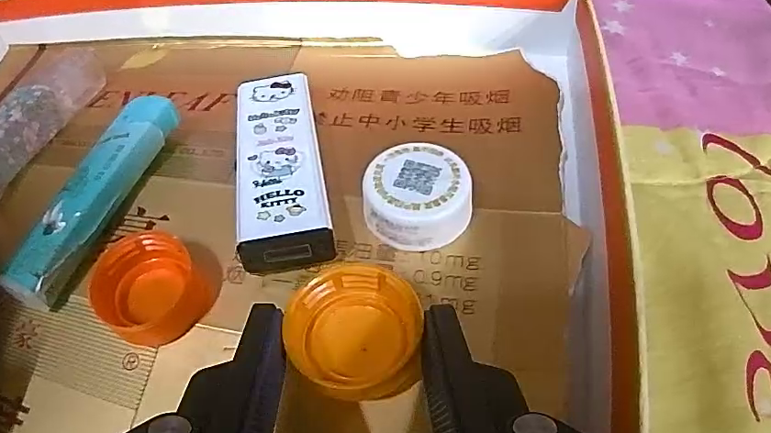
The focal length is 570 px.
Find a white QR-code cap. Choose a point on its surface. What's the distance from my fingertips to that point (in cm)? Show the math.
Where the fingertips would meet: at (361, 331), depth ≈ 12.9 cm
White QR-code cap: at (415, 185), depth ≈ 14.9 cm
Forward = object depth - fingertip depth = 14.9 - 12.9 = 2.0 cm
Right of the fingertips ≈ 1.4 cm
Down from the fingertips ≈ -3.4 cm
Straight-line distance = √(forward² + right² + down²) = √(2.0² + 1.4² + (-3.4)²) = 4.2 cm
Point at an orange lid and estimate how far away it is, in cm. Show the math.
Pixel: (354, 326)
Edge pixels: (353, 263), (353, 399)
Size in pixels = 399 - 263 = 136 px
Physical size ≈ 3.0 cm
Distance from the camera = focal length × physical size / size in pixels = 570 × 3.0 / 136 = 12.6 cm
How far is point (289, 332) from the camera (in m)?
0.12
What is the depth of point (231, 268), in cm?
15.2
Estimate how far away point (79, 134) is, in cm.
20.4
